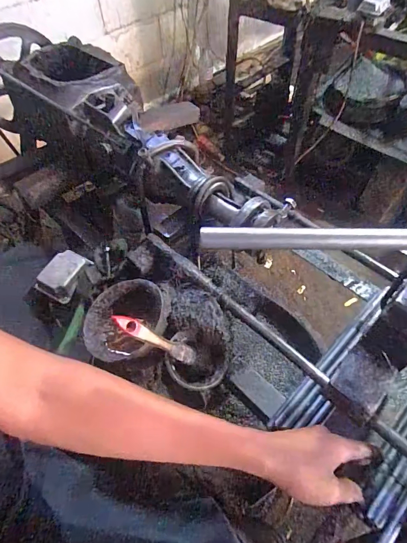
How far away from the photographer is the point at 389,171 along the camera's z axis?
139.0 cm

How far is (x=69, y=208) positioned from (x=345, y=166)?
45.01 inches

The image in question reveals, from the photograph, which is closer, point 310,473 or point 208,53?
point 310,473

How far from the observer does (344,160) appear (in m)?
1.449

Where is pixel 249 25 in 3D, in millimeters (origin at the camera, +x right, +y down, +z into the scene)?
(298, -1603, 2317)

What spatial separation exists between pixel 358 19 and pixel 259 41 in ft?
5.107

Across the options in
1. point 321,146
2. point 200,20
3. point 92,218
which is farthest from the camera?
point 200,20

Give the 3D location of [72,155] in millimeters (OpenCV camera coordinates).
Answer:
(-262, -231, 710)

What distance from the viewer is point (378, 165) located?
1401mm

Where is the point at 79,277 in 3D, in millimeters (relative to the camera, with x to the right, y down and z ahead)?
(-207, 10, 593)

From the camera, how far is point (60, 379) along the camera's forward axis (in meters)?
0.334

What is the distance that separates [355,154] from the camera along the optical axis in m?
1.417

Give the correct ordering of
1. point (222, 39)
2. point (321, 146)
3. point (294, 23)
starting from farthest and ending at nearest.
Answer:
1. point (222, 39)
2. point (321, 146)
3. point (294, 23)

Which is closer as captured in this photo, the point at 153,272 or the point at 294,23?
the point at 153,272

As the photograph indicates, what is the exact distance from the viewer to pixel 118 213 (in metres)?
0.768

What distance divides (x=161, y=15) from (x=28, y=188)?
1.563 m

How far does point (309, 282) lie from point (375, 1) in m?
0.892

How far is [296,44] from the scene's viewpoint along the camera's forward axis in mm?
1310

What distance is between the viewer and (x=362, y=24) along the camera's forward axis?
1.064 m

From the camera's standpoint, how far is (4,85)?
784 mm

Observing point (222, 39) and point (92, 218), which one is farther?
point (222, 39)

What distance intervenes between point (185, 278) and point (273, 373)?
0.619ft

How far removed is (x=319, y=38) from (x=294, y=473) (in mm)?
1387
